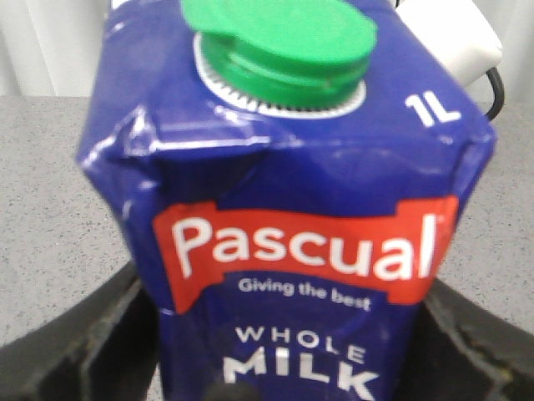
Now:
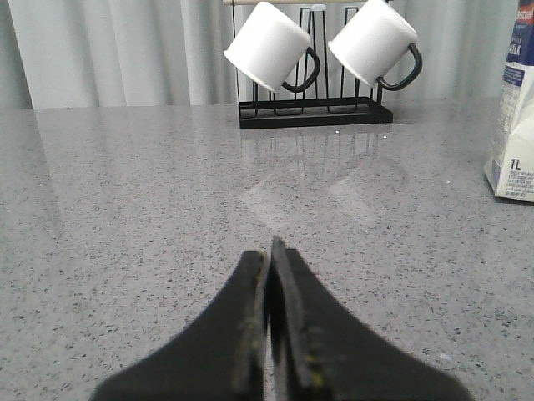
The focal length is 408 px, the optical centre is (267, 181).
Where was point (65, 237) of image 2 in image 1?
out of view
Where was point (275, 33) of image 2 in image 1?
hidden
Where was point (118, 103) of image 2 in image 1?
[43, 89]
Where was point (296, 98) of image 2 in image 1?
hidden
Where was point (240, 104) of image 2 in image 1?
hidden
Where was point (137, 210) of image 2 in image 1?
out of view
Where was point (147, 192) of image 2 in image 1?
out of view
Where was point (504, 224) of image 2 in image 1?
out of view
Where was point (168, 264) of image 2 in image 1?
out of view
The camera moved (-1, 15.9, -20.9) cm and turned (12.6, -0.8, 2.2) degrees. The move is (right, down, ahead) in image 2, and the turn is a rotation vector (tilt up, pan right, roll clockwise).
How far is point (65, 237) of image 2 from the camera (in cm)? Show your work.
Match in image 1: out of view, so can't triangulate
Depth ≈ 31.7 cm
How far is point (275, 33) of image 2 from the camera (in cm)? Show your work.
Match in image 1: hidden, so can't triangulate
Depth ≈ 51.1 cm
